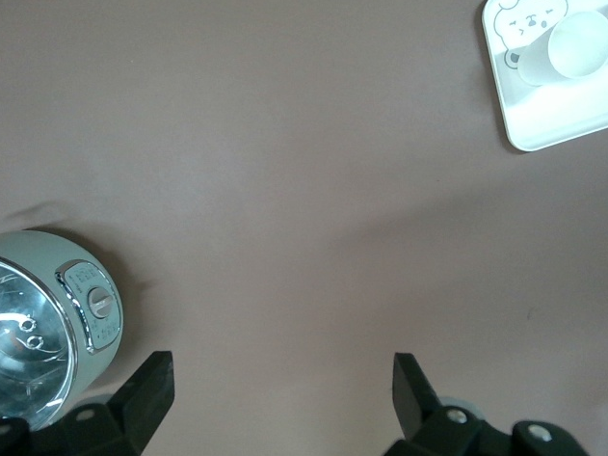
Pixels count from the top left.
Input: How far into the scene is the tray at (534, 131), counting from the camera?
A. 0.779 m
B. 0.530 m
C. 1.145 m
Output: B
Input: How far into the scene is the pot at (43, 314), counting from the camera?
A. 0.481 m
B. 0.229 m
Output: A
Input: How far into the scene is pixel (440, 147), counting from the camera?
A. 2.387 m
B. 1.132 m
C. 0.536 m
Output: C
